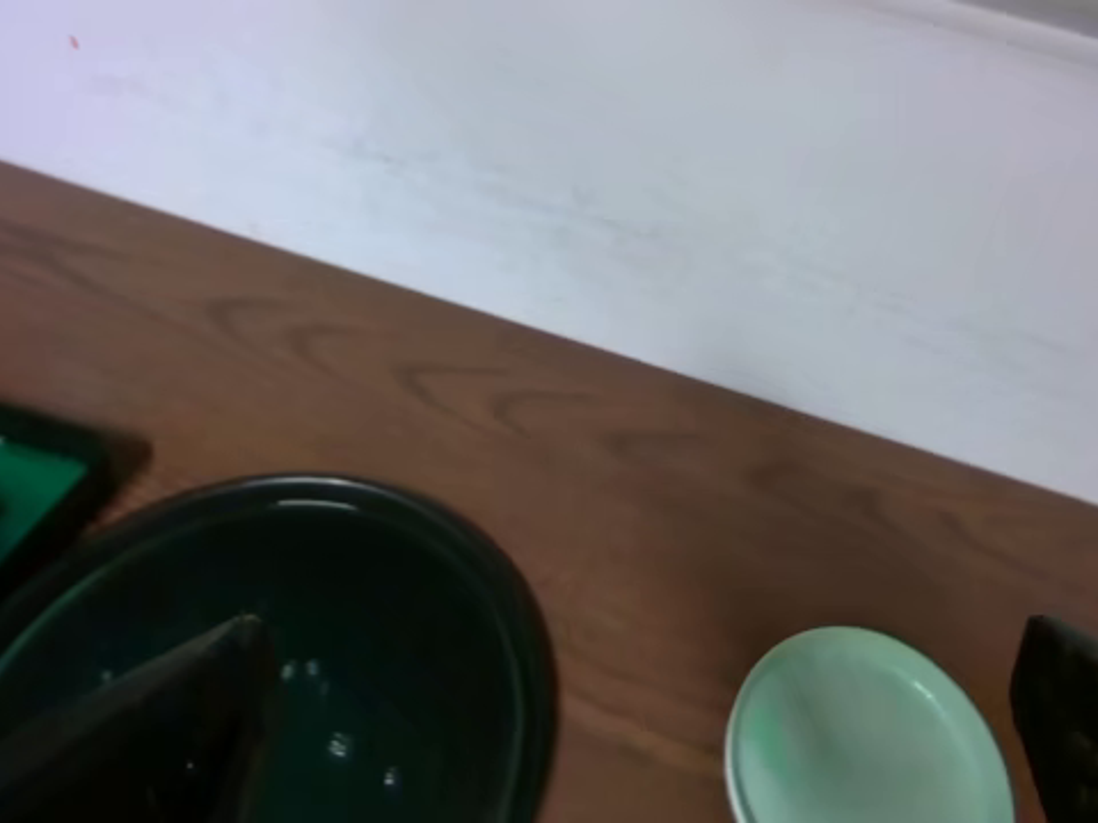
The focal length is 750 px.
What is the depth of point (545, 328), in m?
0.721
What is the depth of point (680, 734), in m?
0.494
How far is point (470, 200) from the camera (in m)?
0.638
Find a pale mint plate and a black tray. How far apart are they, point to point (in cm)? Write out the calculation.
Pale mint plate: pixel (870, 737), depth: about 50.0 cm
Black tray: pixel (435, 597), depth: about 52.6 cm
Offset in the image plane: about 31.3 cm
Depth offset = 52.6 - 50.0 = 2.6 cm
Total distance = sqrt(offset in the image plane^2 + depth offset^2) = sqrt(31.3^2 + 2.6^2) = 31.4 cm
